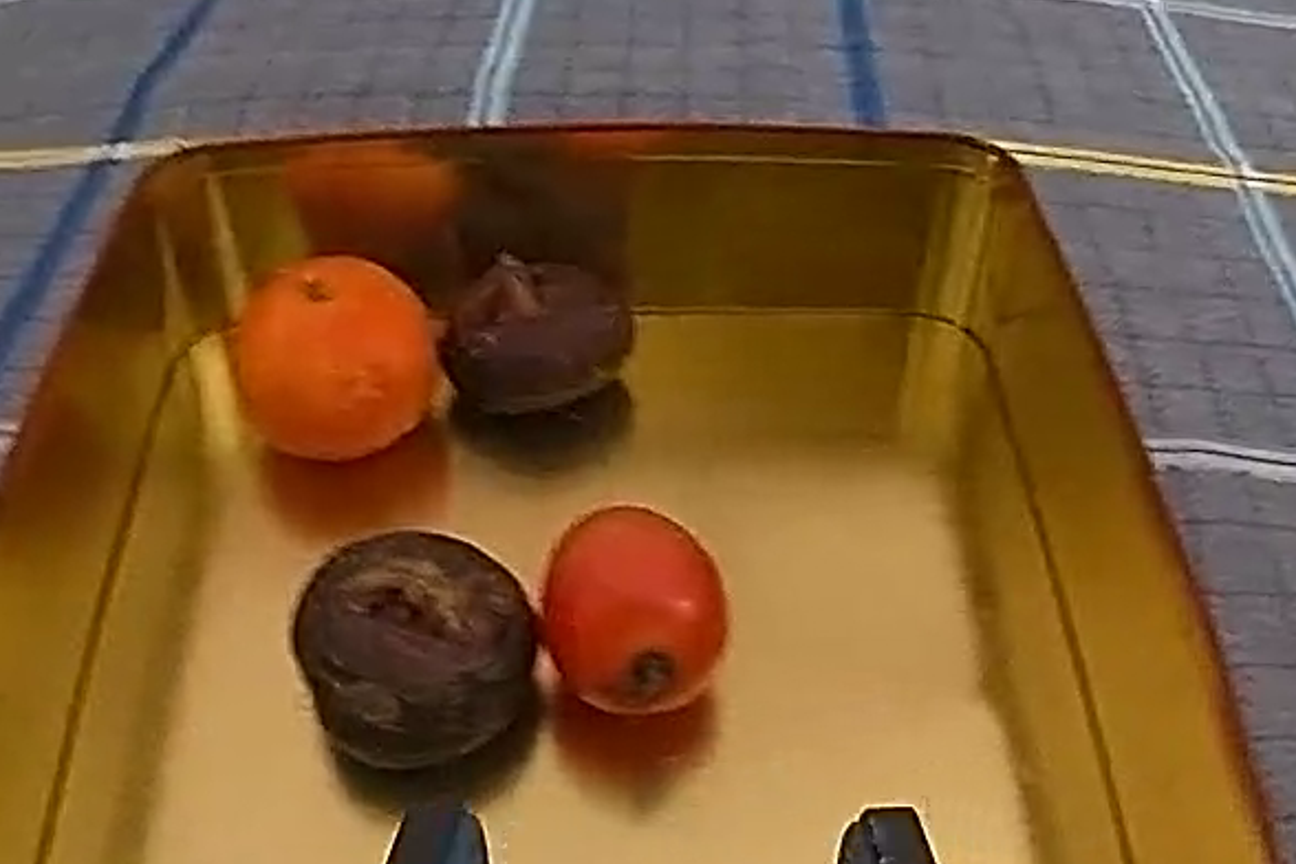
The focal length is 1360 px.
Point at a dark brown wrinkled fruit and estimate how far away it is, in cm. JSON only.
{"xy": [408, 624], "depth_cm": 20.6}
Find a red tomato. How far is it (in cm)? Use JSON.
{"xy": [629, 602], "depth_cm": 20.8}
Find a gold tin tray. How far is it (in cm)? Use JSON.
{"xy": [873, 404], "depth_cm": 28.0}
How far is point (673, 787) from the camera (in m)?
0.218
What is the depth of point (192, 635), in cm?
23.5
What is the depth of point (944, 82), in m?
0.372
